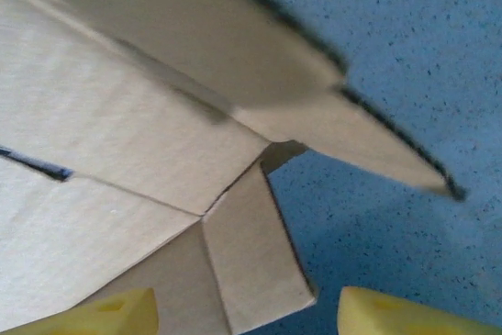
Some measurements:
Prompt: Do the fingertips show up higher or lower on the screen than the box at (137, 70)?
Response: lower

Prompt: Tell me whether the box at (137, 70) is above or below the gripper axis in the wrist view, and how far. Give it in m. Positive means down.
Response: -0.055

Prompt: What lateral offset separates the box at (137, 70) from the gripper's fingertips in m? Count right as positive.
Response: -0.028

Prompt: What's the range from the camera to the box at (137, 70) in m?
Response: 0.090

